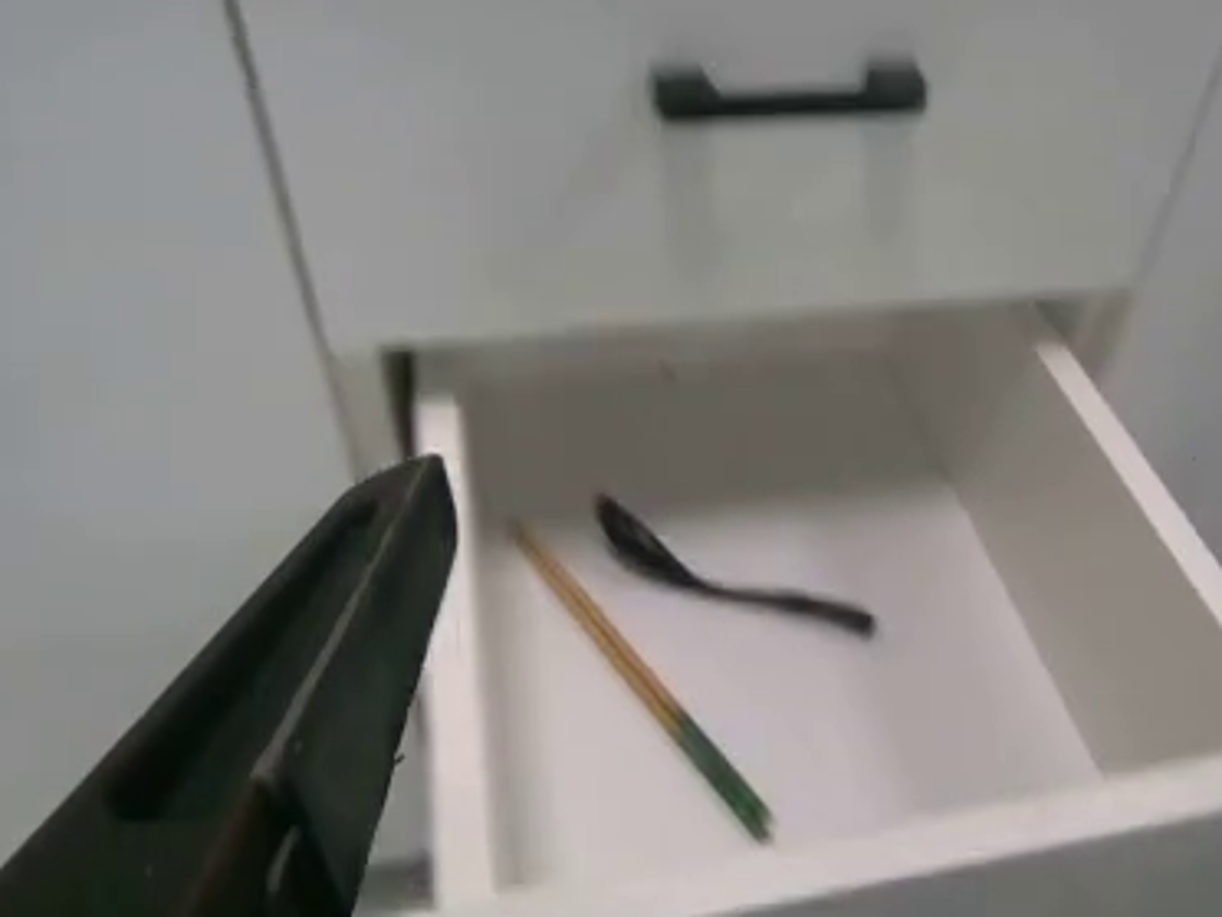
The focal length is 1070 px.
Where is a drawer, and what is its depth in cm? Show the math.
Position in the image: (517, 211)
Edges: (277, 141), (1184, 141)
Apparent span = 1184 − 277 = 907 px
True span ≈ 38.9 cm
Depth = focal length × true span ÷ apparent span = 1070 × 38.9 ÷ 907 = 45.9 cm
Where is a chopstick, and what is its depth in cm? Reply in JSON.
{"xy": [583, 606], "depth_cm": 52.3}
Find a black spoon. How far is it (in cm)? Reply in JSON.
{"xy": [638, 550], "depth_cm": 54.9}
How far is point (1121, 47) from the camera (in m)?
0.448
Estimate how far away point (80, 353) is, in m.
0.417
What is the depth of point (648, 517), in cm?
57.2
